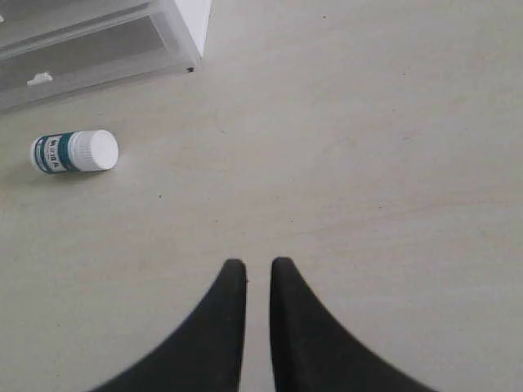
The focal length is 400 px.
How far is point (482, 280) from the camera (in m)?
0.223
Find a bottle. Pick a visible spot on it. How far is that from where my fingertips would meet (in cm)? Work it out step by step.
Where the fingertips would meet: at (257, 286), depth ≈ 12.0 cm
Bottle: at (73, 152), depth ≈ 35.4 cm
Ahead = object depth - fingertip depth = 35.4 - 12.0 = 23.4 cm
Right of the fingertips ≈ -16.1 cm
Down from the fingertips ≈ -5.5 cm
Straight-line distance = √(ahead² + right² + down²) = √(23.4² + (-16.1)² + (-5.5)²) = 28.9 cm
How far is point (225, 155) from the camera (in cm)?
34.4
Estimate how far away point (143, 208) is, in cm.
33.4
